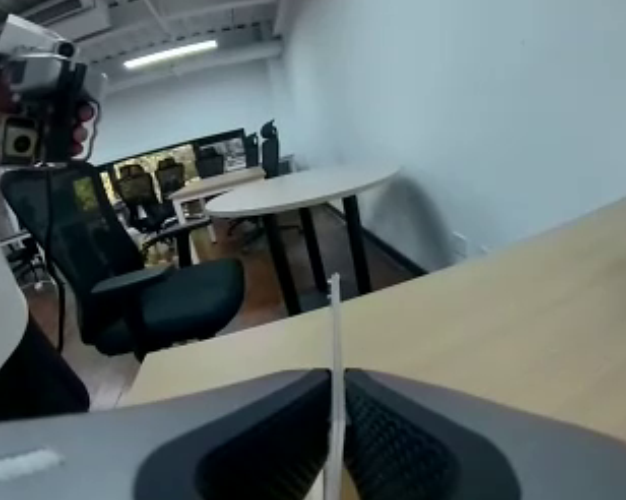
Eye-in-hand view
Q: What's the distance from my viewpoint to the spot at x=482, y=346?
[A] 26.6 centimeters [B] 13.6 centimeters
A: A
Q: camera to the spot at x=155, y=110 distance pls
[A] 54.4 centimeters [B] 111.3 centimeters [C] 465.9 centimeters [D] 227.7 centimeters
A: C
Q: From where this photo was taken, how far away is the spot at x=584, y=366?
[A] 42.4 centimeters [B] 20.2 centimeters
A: B
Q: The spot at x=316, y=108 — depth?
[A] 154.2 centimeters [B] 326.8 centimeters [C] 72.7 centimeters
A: B
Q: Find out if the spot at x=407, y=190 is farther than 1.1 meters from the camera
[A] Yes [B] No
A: A
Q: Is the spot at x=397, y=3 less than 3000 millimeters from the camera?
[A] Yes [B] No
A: A
